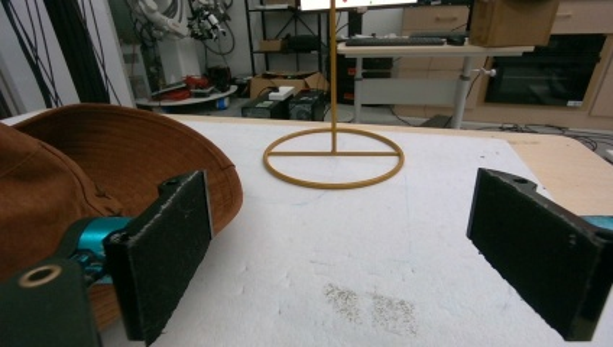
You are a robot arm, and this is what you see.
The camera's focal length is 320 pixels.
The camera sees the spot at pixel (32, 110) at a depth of 1525 mm.
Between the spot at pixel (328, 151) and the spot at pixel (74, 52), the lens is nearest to the spot at pixel (328, 151).
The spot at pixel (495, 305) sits 174 mm from the camera.
